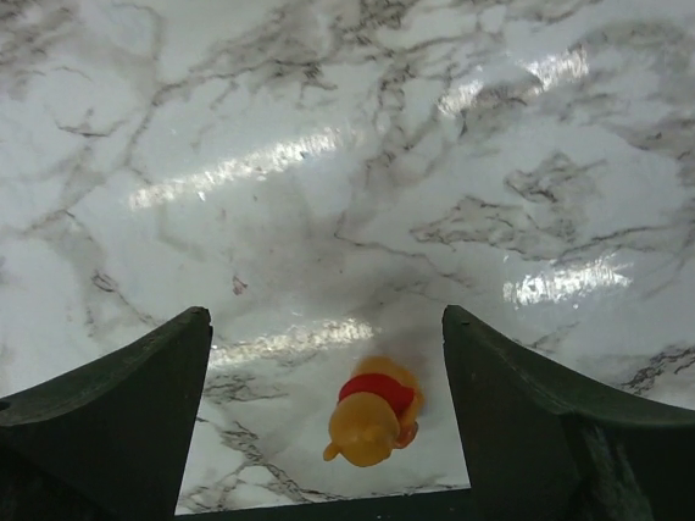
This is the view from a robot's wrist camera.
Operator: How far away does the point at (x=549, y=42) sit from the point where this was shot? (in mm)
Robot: Looks like 174 millimetres.
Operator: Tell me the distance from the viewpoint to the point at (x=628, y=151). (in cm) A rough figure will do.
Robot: The camera is 18 centimetres from the point at (x=628, y=151).
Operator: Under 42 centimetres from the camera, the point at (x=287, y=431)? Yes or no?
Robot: yes
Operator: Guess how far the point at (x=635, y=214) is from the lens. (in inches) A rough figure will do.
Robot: The camera is 7 inches from the point at (x=635, y=214).
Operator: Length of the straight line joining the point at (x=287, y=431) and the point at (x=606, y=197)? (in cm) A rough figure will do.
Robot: Around 17 centimetres.
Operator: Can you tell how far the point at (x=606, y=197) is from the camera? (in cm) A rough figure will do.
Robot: 18 centimetres or so.
